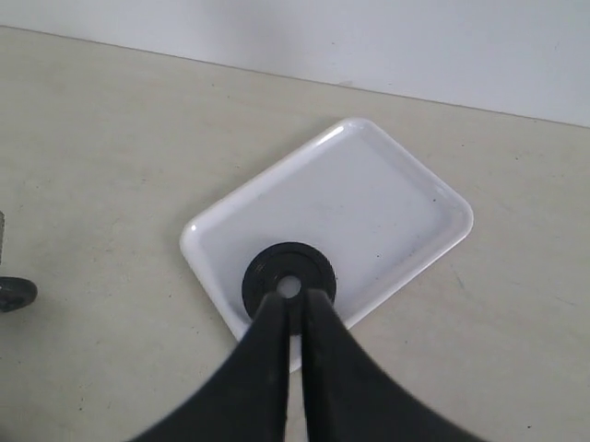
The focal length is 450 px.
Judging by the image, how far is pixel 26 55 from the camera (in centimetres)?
74.0

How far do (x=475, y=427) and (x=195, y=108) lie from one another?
0.489 m

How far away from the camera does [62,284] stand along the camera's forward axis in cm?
50.1

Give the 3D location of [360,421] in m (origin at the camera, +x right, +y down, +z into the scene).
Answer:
(0.009, 0.030, 0.063)

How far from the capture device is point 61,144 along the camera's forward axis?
2.032 ft

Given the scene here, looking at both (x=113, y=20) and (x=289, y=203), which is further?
(x=113, y=20)

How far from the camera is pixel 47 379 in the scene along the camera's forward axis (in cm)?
44.6

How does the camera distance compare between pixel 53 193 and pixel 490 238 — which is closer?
pixel 490 238

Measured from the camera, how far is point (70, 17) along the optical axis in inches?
27.68

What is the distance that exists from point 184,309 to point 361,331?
17.9cm

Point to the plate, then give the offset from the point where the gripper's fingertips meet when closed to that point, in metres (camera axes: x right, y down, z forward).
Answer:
(277, 262), offset (-0.015, 0.031, 0.346)

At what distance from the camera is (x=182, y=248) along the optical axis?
0.498 meters

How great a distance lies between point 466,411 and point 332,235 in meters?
0.202

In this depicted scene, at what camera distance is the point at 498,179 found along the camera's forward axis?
0.496 meters

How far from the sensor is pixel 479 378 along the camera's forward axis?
15.50 inches

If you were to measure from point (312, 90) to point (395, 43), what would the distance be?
0.449ft

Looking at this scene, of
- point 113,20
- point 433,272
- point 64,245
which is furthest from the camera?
point 113,20

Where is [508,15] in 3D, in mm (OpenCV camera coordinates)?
(200, -173, 426)
